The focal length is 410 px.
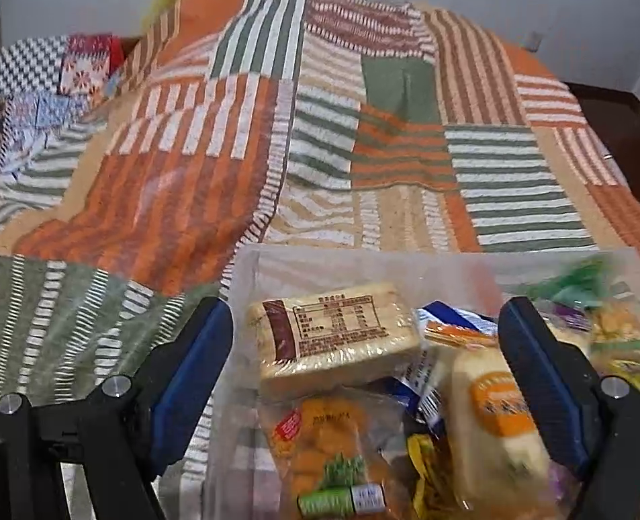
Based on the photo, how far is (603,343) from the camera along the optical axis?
0.169 meters

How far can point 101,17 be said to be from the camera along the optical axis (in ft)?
3.611

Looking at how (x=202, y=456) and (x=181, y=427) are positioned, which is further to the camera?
(x=202, y=456)

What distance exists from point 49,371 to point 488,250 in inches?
13.86

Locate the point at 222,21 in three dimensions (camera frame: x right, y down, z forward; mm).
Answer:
(-140, -313, 479)

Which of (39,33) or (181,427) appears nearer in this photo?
(181,427)

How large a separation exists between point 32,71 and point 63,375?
73.0cm

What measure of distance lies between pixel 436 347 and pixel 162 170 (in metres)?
0.287

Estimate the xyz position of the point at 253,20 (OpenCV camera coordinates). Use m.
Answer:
(-0.091, -0.293, 0.448)

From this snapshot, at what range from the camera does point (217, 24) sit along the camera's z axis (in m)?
0.477

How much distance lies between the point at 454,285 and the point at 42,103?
80.4cm

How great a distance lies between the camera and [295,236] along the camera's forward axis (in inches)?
13.04

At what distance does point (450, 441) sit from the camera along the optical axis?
13.5cm

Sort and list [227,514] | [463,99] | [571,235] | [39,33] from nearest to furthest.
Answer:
[227,514], [571,235], [463,99], [39,33]

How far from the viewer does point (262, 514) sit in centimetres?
18.2

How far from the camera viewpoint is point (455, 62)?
0.508 meters

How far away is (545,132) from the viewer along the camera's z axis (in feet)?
1.498

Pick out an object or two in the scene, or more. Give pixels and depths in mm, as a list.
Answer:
- green label (326,503): 148 mm
- orange-labelled wrapper (491,422): 135 mm
